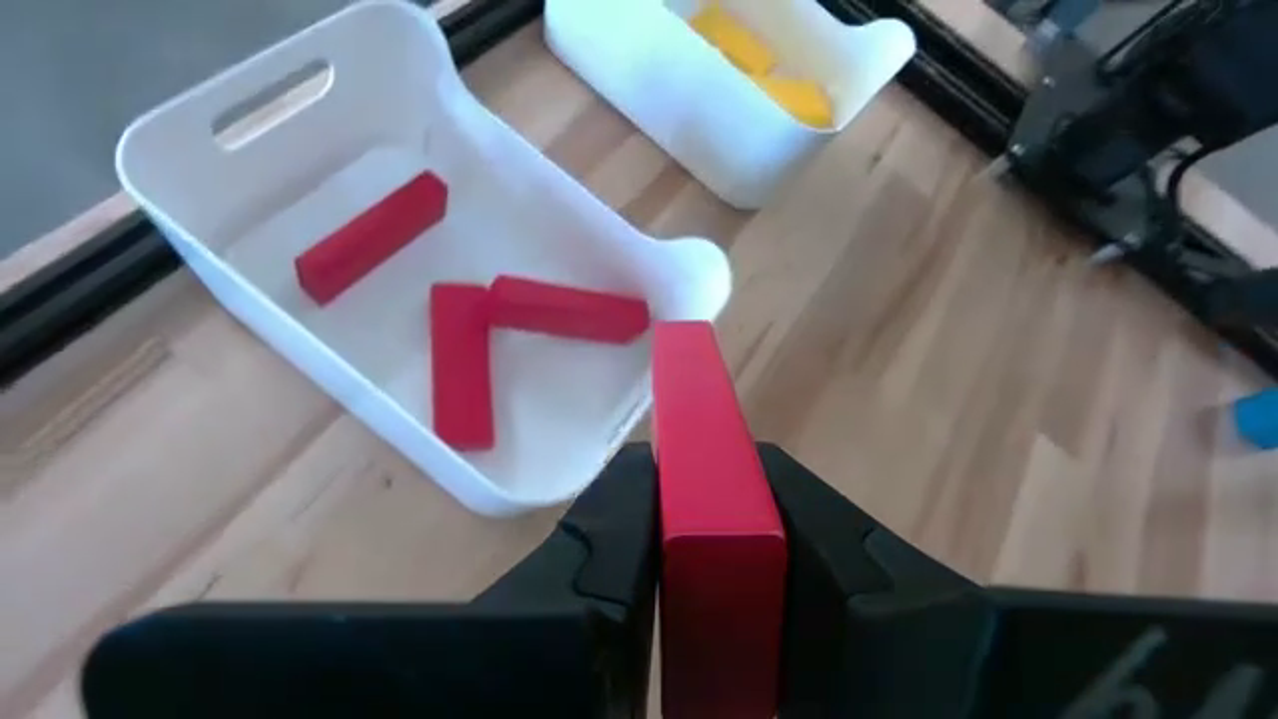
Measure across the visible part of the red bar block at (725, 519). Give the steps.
Real size ~ 1.5 cm
Edge pixels: (661, 521), (779, 518)
Apparent size = sqrt((779 - 661)**2 + (521 - 518)**2) = 118 px
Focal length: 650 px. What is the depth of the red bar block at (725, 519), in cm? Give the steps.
Depth = focal length * real size / apparent size = 650 * 1.5 / 118 = 8.3 cm
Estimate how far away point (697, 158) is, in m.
0.38
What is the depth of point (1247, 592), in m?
0.41
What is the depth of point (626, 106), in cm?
38.9
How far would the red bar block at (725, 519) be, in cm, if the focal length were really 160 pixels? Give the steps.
Depth = focal length * real size / apparent size = 160 * 1.5 / 118 = 2.0 cm
